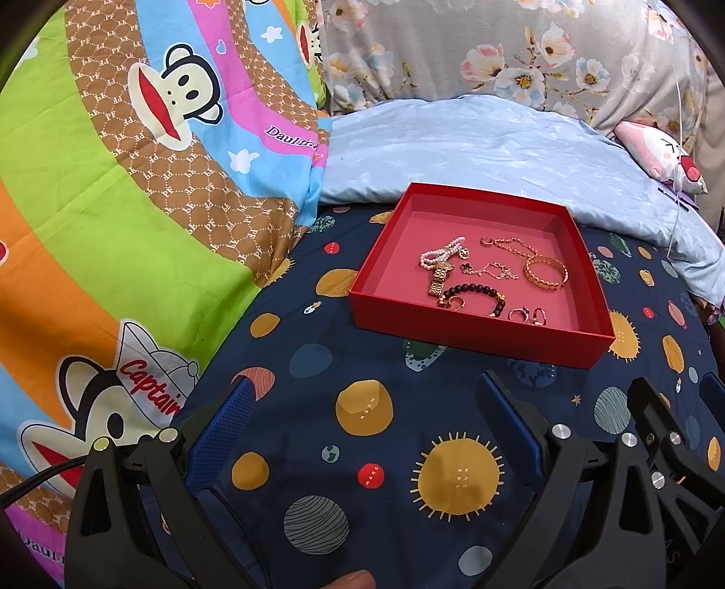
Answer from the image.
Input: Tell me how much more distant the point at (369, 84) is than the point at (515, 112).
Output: 5.1 inches.
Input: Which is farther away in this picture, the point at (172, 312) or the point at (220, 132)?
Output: The point at (220, 132) is deeper.
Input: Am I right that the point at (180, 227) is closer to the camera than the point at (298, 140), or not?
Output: yes
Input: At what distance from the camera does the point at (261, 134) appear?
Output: Approximately 18.1 inches.
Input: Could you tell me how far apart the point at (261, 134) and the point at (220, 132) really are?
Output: ~4.0 inches
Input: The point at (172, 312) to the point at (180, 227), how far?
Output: Approximately 4.4 inches.
